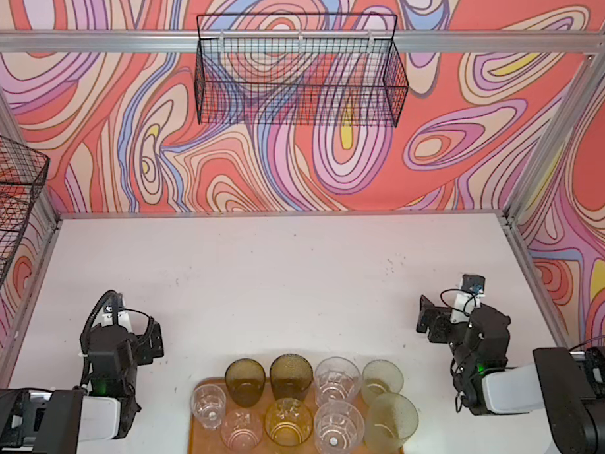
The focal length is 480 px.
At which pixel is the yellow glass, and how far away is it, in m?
(288, 423), 0.879 m
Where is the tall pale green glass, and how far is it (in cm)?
(391, 420), 87.6 cm
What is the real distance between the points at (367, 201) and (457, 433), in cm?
59.5
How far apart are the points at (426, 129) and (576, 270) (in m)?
0.438
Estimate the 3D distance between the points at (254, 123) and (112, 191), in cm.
40.5
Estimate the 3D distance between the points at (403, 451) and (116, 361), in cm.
52.0
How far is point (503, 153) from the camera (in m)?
1.138
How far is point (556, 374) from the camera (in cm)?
52.8
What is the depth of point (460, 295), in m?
0.853
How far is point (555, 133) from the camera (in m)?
1.064
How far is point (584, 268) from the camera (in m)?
1.002
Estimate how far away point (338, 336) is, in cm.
101.2
